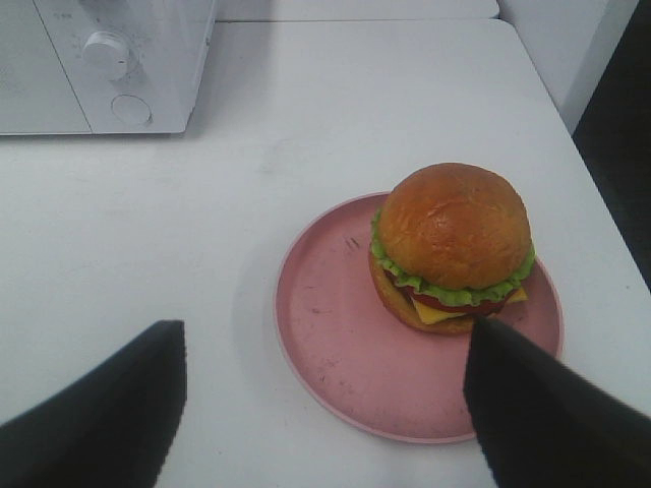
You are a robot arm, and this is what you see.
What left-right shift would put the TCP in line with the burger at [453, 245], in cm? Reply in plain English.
The horizontal offset in the image from the tool tip to the burger at [453, 245] is 9 cm to the right.
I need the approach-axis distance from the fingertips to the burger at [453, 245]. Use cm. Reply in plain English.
Ignoring sideways offset, the burger at [453, 245] is ahead of the fingertips along the approach axis by 20 cm.
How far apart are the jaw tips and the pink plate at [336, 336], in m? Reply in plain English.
Straight-line range from the fingertips to the pink plate at [336, 336]: 0.27 m.
